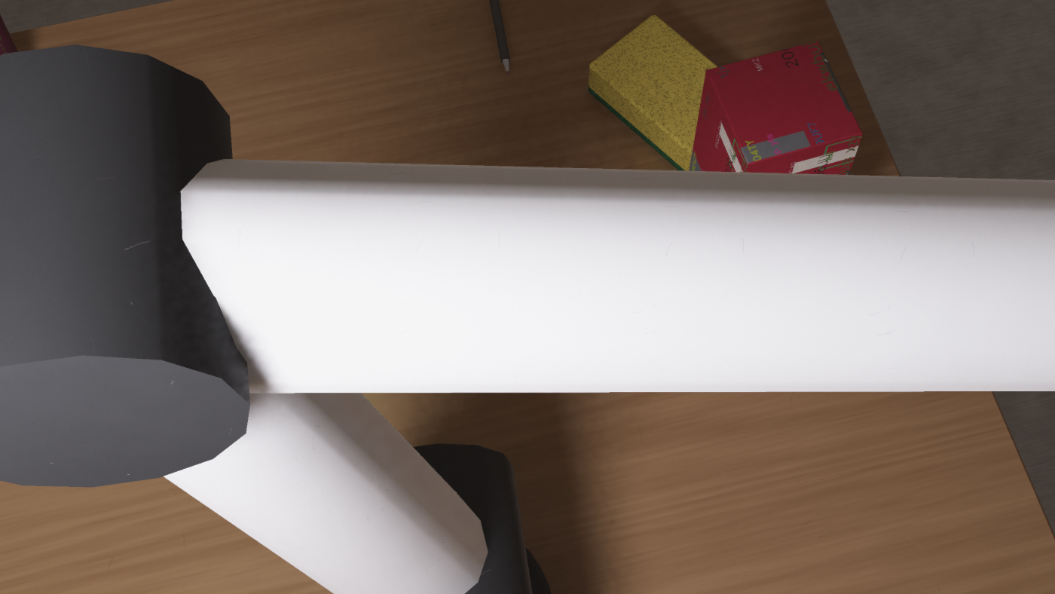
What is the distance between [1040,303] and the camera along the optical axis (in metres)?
0.56

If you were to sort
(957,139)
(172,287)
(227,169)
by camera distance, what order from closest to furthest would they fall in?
(172,287), (227,169), (957,139)

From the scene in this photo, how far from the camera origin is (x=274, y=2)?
48.23 inches

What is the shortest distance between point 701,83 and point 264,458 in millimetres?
624

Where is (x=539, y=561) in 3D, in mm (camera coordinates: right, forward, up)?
(8, 1020, -171)

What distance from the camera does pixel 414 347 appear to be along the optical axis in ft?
1.72

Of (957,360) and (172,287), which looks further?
(957,360)

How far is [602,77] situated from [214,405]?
68.9 centimetres

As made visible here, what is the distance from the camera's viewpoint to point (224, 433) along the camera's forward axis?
20.89 inches

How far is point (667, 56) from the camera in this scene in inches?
45.62

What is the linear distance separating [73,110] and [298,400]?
157 mm

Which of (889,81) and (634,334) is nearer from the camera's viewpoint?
(634,334)

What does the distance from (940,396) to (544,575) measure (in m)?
0.30

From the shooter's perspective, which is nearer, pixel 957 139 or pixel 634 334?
pixel 634 334

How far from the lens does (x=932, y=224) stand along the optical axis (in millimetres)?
559

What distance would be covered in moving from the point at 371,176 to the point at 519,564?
38.3 cm

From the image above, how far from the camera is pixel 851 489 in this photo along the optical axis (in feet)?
3.42

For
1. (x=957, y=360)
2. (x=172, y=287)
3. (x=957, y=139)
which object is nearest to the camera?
(x=172, y=287)

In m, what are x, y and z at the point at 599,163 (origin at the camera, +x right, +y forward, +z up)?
(0.053, 1.158, 0.098)

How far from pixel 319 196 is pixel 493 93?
0.68 metres

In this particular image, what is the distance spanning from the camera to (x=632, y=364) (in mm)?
546

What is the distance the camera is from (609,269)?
531 mm

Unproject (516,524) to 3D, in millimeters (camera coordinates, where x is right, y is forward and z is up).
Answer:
(-6, 883, -127)
